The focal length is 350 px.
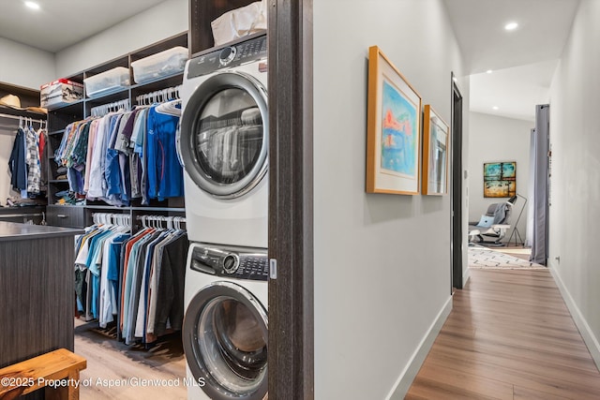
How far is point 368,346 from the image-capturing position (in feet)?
4.76

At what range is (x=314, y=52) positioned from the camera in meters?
1.06

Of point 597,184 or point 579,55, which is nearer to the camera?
point 597,184

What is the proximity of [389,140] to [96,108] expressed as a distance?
302 cm

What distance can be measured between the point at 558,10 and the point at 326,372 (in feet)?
12.1

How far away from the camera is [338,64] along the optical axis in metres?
1.20

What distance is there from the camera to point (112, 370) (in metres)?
2.20

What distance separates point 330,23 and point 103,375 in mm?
2300

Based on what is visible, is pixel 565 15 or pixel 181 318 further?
pixel 565 15

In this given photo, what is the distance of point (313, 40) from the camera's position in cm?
106

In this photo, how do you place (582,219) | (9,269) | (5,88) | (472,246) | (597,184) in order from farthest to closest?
1. (472,246)
2. (5,88)
3. (582,219)
4. (597,184)
5. (9,269)

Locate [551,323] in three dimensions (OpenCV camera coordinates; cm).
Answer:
(216, 106, 304)

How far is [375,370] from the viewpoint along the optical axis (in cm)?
152

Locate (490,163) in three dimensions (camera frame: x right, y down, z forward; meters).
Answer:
(4.65, -0.89, 8.66)

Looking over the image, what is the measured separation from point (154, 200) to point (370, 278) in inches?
80.1

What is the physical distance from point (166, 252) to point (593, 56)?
319 centimetres

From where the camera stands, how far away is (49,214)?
3.55 metres

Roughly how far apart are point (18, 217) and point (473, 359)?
4.40 meters

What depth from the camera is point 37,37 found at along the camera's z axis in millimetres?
3855

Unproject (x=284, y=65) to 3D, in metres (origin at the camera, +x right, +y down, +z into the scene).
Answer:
(-0.04, -0.38, 1.01)

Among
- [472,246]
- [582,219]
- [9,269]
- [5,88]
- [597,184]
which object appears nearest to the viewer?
[9,269]

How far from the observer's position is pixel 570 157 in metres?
3.38

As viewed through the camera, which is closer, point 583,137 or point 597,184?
point 597,184
